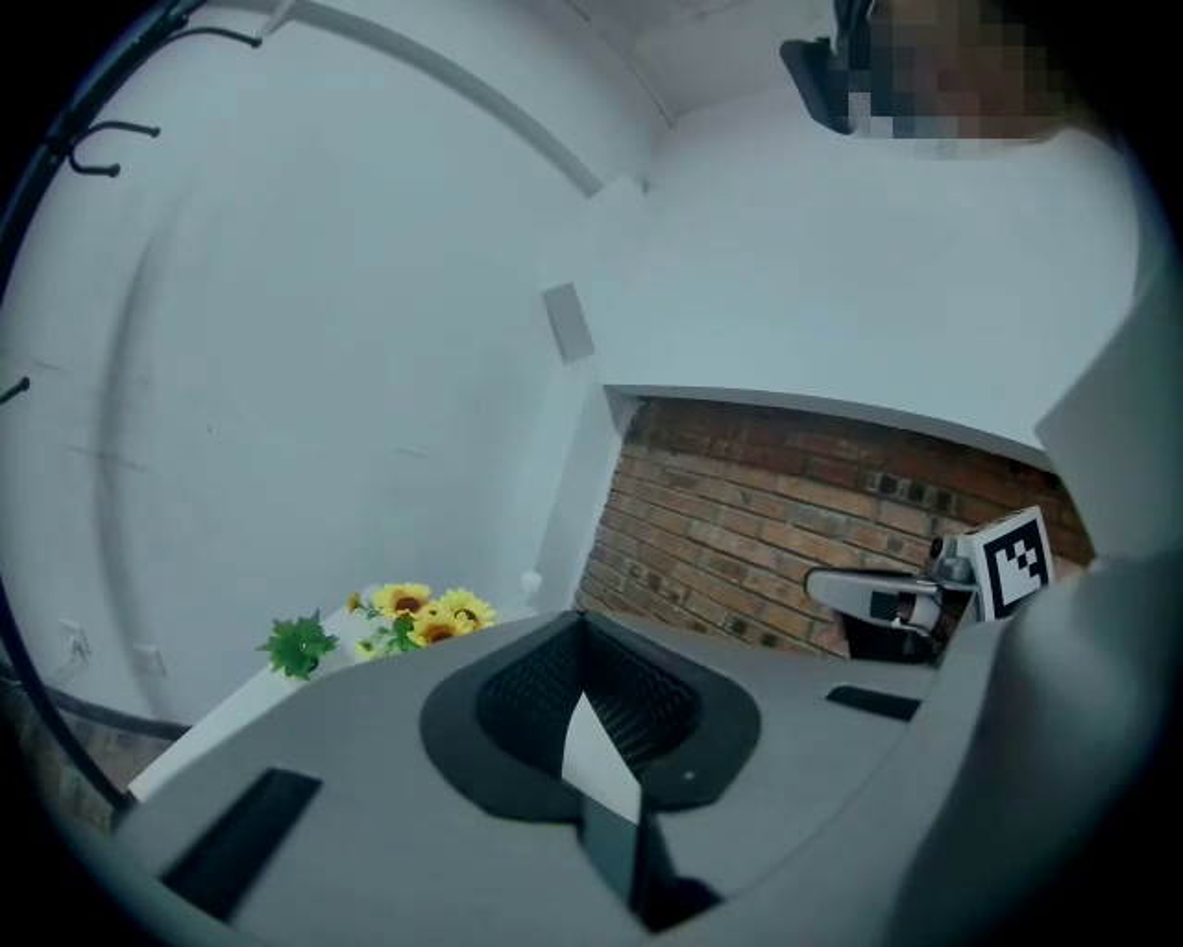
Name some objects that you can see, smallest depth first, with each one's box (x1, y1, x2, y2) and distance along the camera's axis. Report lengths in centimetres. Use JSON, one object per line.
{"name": "green leafy plant", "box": [390, 616, 420, 653], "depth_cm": 30.3}
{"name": "yellow sunflower bouquet", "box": [346, 583, 497, 660], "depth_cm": 31.0}

